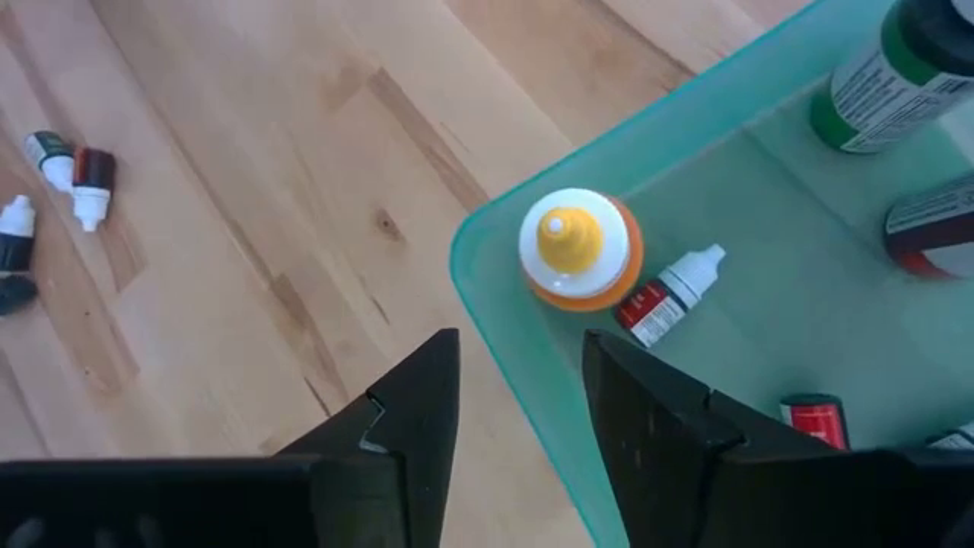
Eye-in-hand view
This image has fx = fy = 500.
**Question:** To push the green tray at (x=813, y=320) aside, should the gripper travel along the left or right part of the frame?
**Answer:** right

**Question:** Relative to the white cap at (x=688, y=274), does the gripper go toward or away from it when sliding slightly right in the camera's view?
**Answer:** toward

